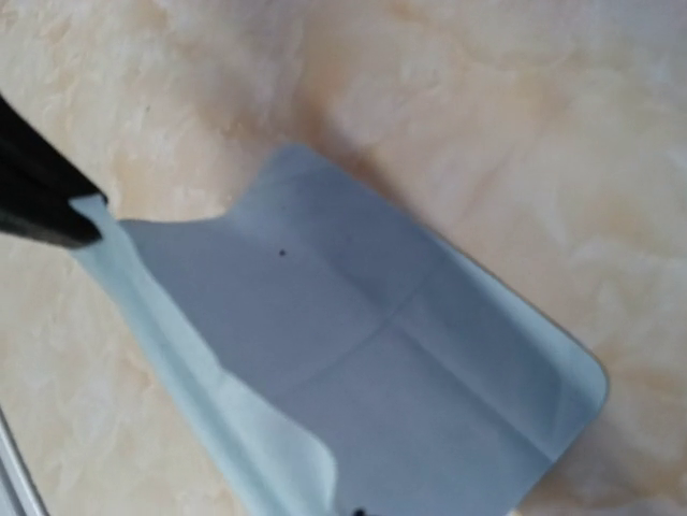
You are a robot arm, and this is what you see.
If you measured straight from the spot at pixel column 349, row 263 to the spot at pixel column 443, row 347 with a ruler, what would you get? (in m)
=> 0.040 m
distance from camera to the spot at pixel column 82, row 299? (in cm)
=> 22.2 cm
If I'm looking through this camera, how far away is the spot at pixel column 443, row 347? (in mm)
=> 157 mm
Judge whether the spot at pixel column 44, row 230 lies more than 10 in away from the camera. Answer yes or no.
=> no
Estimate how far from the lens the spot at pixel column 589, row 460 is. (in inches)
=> 5.4 in
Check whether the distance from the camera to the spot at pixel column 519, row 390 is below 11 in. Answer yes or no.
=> yes
